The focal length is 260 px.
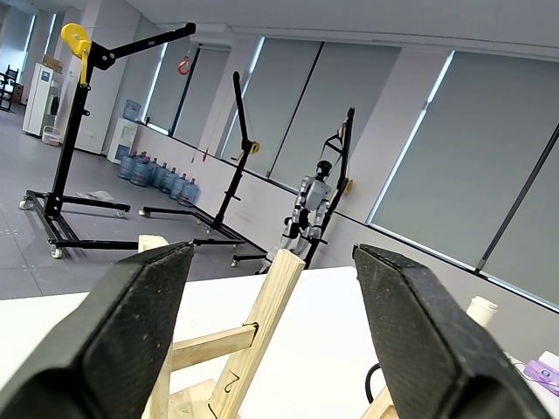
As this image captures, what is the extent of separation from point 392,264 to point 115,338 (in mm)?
70

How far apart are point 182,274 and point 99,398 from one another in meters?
0.041

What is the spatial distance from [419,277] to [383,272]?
1.3 centimetres

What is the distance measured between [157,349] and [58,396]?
2.6cm

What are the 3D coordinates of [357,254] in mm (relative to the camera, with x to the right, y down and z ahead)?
(29, 10, 99)

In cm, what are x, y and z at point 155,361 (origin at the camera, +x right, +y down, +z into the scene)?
(-3.5, 3.7, 7.4)

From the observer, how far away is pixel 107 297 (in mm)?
60

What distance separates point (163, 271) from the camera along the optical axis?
76mm

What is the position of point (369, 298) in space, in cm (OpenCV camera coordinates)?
(2.9, 2.3, 8.6)

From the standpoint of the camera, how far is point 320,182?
2119 millimetres

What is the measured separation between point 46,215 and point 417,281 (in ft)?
7.985

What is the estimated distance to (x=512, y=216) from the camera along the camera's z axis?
6.805ft

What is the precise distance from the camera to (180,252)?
0.091m

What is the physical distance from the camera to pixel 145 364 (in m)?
0.070

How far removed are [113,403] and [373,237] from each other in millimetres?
2671

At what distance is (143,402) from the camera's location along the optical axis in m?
0.072

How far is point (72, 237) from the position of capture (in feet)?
5.890

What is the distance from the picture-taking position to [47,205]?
182.7 centimetres
